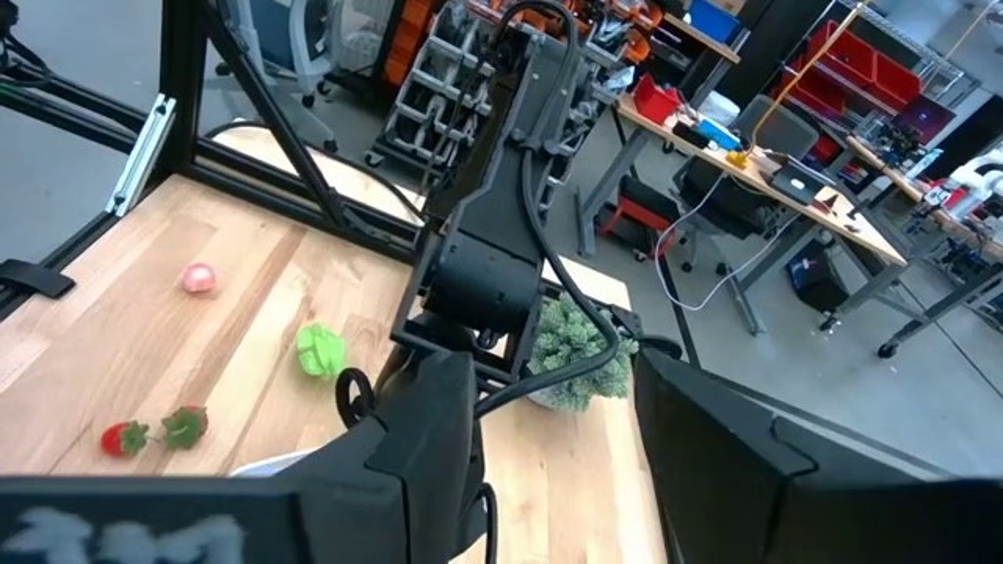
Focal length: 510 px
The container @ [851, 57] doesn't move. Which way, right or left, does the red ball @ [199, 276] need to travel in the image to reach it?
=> Right
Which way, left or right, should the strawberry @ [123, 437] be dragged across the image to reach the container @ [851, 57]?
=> Right
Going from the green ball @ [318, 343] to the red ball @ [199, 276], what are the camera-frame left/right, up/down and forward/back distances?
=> 138 mm left, 72 mm up and 16 mm forward
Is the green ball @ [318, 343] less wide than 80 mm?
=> Yes
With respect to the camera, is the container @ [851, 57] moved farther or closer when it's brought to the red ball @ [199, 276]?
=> Closer
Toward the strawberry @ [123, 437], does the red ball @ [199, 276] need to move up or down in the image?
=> Down
